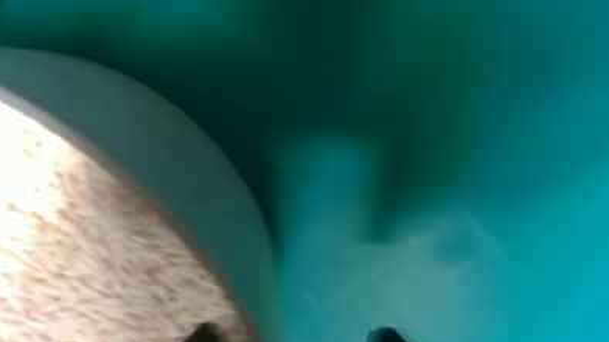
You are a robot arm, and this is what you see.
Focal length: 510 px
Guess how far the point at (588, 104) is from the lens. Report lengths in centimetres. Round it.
From the lens, the point at (588, 104) is about 10 centimetres away.
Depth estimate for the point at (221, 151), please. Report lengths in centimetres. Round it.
The distance from the camera to the point at (221, 151) is 11 centimetres.
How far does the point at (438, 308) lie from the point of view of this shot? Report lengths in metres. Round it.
The point at (438, 308) has a depth from the camera of 0.12 metres.
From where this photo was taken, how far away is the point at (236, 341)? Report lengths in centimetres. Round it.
The point at (236, 341) appears at a camera distance of 12 centimetres.
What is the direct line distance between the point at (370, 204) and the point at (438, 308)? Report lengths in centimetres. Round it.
The distance of the point at (370, 204) from the point at (438, 308) is about 3 centimetres.
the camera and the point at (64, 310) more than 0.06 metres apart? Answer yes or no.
Yes
